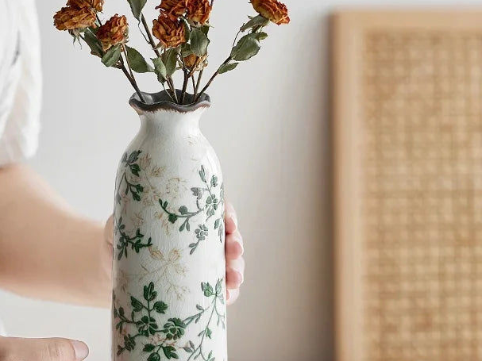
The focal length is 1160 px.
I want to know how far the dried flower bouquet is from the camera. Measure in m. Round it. 0.78
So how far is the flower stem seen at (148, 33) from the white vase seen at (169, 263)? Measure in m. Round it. 0.16
